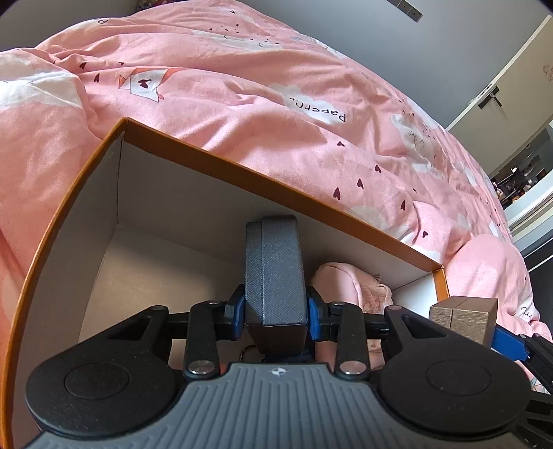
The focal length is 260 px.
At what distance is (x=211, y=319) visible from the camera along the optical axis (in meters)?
0.09

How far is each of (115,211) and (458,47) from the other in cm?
218.4

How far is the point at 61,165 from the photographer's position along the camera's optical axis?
13.8 cm

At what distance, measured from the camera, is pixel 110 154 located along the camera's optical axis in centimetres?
11.2

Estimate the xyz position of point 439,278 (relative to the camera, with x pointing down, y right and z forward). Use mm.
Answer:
(48, 164, 221)

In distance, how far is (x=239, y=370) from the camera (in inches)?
2.29

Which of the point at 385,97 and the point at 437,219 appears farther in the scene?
the point at 385,97

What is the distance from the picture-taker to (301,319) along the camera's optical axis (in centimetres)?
12.2

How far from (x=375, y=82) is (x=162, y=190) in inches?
26.82

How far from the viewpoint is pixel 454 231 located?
0.33 meters

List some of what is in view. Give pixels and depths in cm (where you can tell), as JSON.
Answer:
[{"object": "door", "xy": [500, 82]}, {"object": "orange cardboard box", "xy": [276, 186], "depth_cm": 15.0}, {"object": "dark grey textured box", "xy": [274, 269], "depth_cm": 14.0}]

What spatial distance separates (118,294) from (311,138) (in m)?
0.28

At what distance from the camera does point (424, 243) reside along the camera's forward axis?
0.32m

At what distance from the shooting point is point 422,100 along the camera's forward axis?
1581 millimetres

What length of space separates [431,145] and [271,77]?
519 mm

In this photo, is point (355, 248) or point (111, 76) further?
point (111, 76)

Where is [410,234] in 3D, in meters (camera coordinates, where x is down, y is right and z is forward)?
(0.005, 0.189, 0.335)

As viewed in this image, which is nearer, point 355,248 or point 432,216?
point 355,248
